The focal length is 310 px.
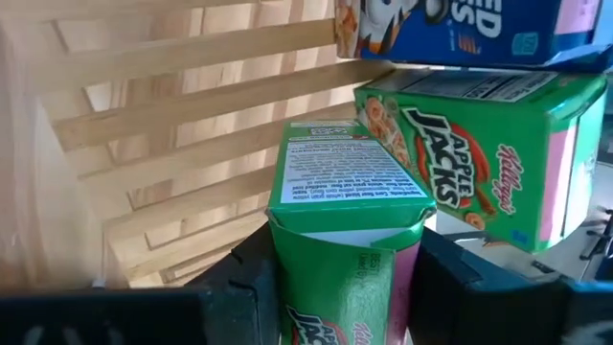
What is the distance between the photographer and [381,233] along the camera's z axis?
0.074 metres

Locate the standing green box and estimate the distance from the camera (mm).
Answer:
(479, 172), 147 mm

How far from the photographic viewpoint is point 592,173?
13.7 cm

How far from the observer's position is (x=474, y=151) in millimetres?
144

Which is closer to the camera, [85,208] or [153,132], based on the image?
[153,132]

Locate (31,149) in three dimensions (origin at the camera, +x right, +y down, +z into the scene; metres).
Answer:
(-0.248, -0.020, 0.269)

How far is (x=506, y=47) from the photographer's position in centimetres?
11.3

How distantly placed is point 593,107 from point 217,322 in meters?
0.152

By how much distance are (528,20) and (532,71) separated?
1.92 inches

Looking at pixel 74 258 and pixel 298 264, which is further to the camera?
pixel 74 258

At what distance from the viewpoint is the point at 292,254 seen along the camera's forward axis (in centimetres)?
7.5

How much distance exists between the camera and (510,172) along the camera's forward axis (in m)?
0.134

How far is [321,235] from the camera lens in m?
0.073

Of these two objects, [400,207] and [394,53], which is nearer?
[400,207]

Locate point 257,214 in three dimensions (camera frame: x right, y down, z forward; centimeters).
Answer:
(-3.8, 2.8, 21.1)

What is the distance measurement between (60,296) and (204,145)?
0.491ft

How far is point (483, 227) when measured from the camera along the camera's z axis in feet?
0.518
